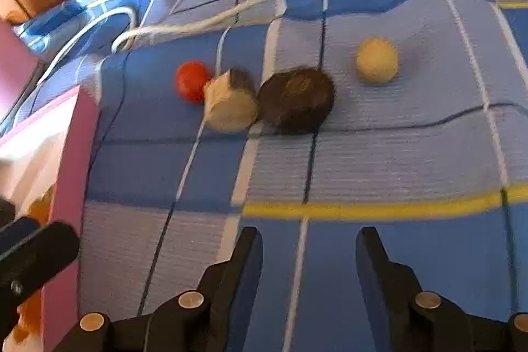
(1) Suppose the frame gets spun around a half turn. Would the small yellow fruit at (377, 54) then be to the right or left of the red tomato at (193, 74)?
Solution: left
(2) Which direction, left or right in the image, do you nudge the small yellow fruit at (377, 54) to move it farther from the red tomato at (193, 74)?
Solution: right
